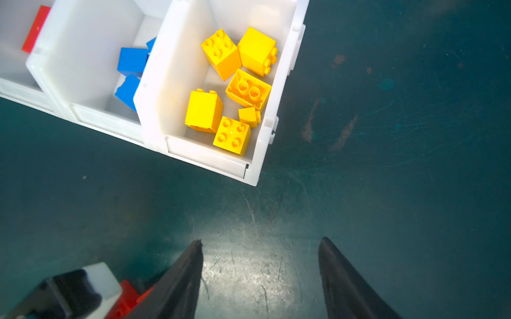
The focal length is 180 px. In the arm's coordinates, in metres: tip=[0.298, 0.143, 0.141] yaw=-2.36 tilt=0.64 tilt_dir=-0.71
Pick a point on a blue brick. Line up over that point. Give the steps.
Blue brick: at (126, 90)
Going straight down, the gripper lands at: (261, 217)
Offset right in the picture ≈ -0.167 m
Offset up in the picture ≈ 0.143 m
Picture right, in the arm's axes = (cos(yaw), sin(yaw)) = (cos(-2.36), sin(-2.36)) = (-0.710, -0.704)
Picture up, in the arm's axes = (-sin(yaw), cos(yaw)) = (0.704, -0.710)
Move = offset right × picture right + offset up × picture up = -0.167 × (-0.710, -0.704) + 0.143 × (0.704, -0.710) = (0.219, 0.016) m
New position = tip + move = (0.298, 0.143) + (0.219, 0.016) = (0.517, 0.159) m
Length of the move = √(0.219² + 0.016²) = 0.220 m
Lined up to begin with (within 0.02 m)? 0.220 ≥ 0.02, so no
